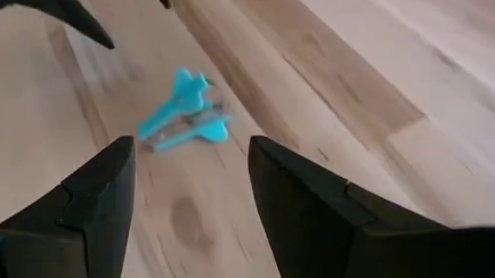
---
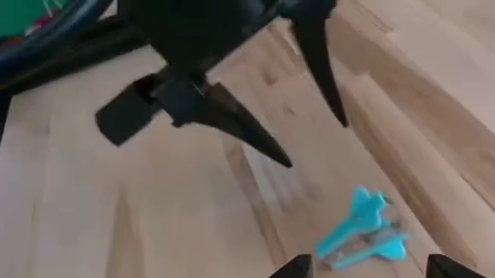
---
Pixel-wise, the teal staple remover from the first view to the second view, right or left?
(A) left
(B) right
B
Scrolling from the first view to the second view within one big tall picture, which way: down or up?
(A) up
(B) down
A
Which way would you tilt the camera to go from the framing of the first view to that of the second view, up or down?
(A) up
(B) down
A
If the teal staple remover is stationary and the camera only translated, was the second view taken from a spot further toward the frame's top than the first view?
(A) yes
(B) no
A
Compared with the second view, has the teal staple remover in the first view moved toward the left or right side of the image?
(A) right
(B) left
B
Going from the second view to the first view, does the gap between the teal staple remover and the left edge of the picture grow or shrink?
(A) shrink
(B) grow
A
